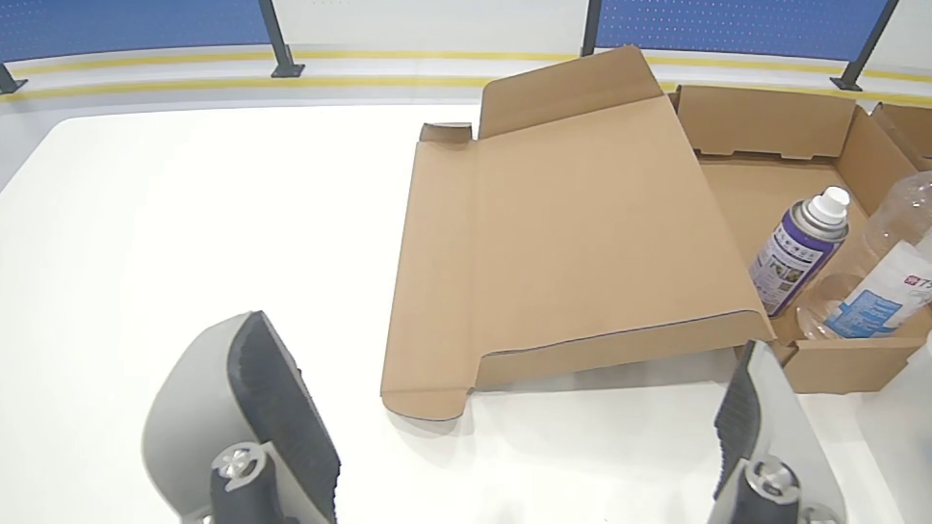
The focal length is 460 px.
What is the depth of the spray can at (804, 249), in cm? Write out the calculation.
Actual span ≈ 4.6 cm
Endpoints: (776, 225), (824, 266)
Apparent span = √((824 - 776)² + (266 - 225)²) = 63 px
Depth = focal length · actual span / apparent span = 460 · 4.6 / 63 = 33.6 cm
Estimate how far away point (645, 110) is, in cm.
45.9
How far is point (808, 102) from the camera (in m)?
0.475
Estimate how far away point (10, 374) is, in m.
0.327
